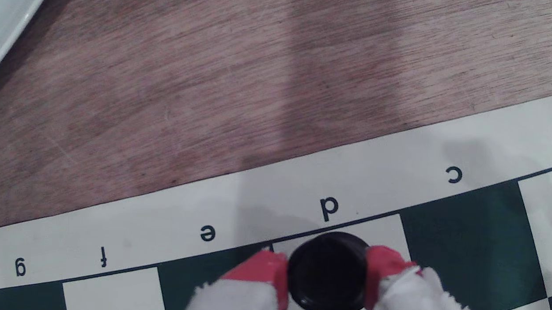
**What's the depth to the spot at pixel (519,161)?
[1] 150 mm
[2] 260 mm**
1

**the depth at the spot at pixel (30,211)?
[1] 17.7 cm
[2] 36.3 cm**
1

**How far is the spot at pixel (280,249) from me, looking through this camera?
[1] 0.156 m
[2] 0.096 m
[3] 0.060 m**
1

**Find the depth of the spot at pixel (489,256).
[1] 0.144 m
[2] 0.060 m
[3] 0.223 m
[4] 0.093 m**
1

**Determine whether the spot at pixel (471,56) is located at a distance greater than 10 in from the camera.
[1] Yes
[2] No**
2

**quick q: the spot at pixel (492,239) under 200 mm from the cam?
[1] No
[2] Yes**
2

